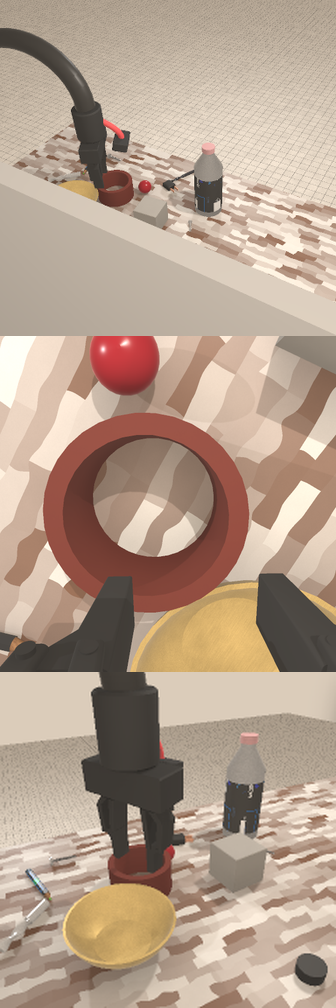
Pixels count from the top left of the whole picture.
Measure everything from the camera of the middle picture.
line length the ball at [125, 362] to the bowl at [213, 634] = 17.3 centimeters
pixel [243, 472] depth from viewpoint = 16.7 centimeters
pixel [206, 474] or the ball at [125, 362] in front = The ball at [125, 362]
